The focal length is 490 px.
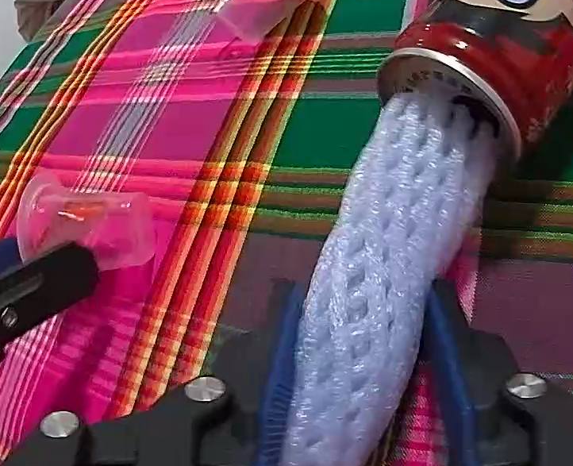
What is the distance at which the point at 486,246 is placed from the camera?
0.424 feet

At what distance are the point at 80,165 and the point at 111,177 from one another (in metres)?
0.027

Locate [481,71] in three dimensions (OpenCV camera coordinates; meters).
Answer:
(0.047, -0.039, 0.107)

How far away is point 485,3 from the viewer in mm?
113

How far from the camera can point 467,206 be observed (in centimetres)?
11.7

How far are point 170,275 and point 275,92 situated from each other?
0.281 feet

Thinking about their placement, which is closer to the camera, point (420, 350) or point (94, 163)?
point (420, 350)

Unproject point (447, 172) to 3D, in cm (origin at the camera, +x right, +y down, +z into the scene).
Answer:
(3.9, -1.5, 11.6)

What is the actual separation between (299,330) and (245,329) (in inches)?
1.56

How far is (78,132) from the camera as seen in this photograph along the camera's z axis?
23.6 cm

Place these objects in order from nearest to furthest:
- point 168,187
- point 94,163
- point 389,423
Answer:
point 389,423
point 168,187
point 94,163

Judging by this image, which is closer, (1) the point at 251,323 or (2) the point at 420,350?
(2) the point at 420,350

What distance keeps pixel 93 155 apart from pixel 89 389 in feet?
0.373

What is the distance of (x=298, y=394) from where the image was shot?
102 mm

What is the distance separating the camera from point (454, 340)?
0.303 feet

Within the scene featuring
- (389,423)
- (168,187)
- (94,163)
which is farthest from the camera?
(94,163)

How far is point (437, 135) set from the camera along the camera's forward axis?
0.117 meters

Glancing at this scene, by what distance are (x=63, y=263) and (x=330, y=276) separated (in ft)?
0.276

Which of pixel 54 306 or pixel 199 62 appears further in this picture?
pixel 199 62

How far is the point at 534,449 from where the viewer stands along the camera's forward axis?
2.48 inches

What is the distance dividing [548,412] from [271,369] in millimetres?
50

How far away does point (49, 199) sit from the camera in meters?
0.165

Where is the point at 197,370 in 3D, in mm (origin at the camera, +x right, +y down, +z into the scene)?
(-28, 42, 144)
